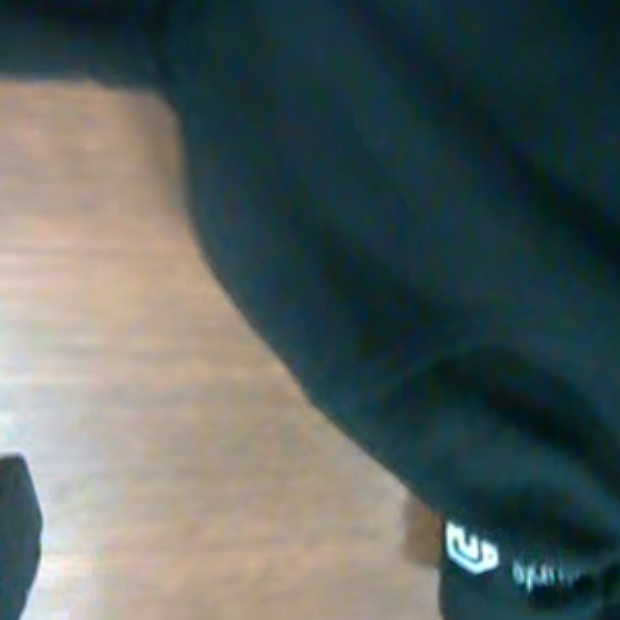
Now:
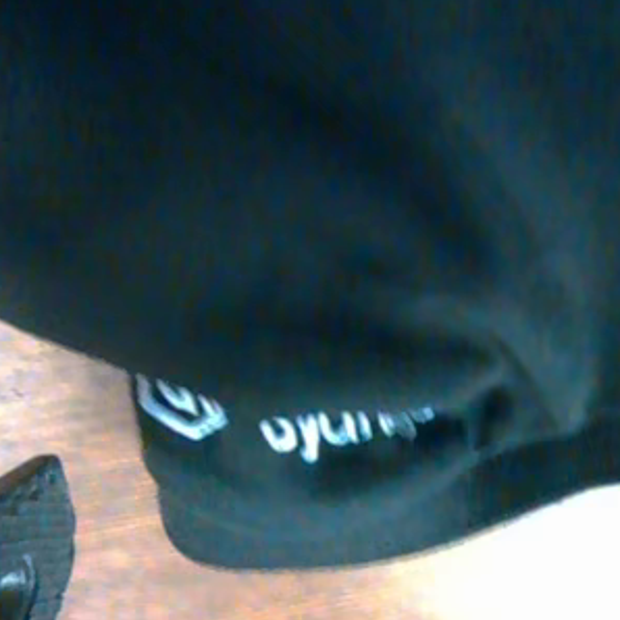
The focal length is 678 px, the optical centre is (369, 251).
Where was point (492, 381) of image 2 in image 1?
[613, 558]
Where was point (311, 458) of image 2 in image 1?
[525, 588]
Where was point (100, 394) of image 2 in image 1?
[409, 541]
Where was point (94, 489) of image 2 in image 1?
[390, 595]
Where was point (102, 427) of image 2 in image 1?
[405, 559]
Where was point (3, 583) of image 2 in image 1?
on the gripper
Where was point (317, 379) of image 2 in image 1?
[531, 546]
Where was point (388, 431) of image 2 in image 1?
[561, 579]
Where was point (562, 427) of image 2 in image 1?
out of view
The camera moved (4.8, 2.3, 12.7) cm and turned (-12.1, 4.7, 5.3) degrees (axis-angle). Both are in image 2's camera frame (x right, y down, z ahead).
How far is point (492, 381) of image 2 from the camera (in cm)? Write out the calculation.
Same point in image 1: (613, 558)
Lens distortion: small
Without the rotation = (613, 558) rotated by (12.1, -4.7, -5.3) degrees = (557, 374)
Parallax in x = 557 - 492 = 65 px
Pixels from centre = 557 - 369 = 188 px
Depth = (focal length * move right - pixels from centre * move ahead) / parallax = (678 * 4.8 - 188 * 12.7) / 65 = (3254.4 - 2387.6) / 65 = 866.8 / 65 = 13.3 cm
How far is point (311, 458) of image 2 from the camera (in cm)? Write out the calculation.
Same point in image 1: (525, 588)
Lens distortion: small
Without the rotation = (525, 588) rotated by (12.1, -4.7, -5.3) degrees = (479, 409)
Parallax in x = 479 - 311 = 168 px
Pixels from centre = 479 - 369 = 110 px
Depth = (focal length * move right - pixels from centre * move ahead) / parallax = (678 * 4.8 - 110 * 12.7) / 168 = (3254.4 - 1397) / 168 = 1857.4 / 168 = 11.1 cm
